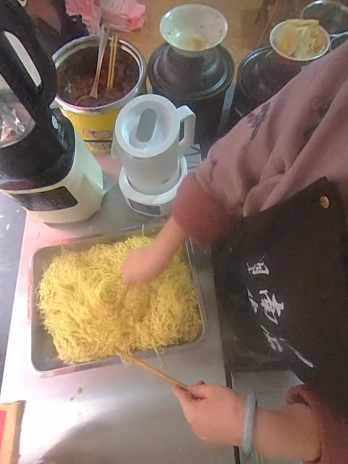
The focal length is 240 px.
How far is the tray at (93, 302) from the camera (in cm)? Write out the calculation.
Opposite edges: (31, 313), (204, 313)
Real size ≈ 40.9 cm
Size in the image = 204 - 31 = 173 px
Distance = focal length · real size / size in the image = 240 · 40.9 / 173 = 56.7 cm
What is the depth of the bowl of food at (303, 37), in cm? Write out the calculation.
Opposite edges: (269, 40), (330, 40)
Real size ≈ 15.7 cm
Size in the image = 330 - 269 = 61 px
Distance = focal length · real size / size in the image = 240 · 15.7 / 61 = 61.8 cm
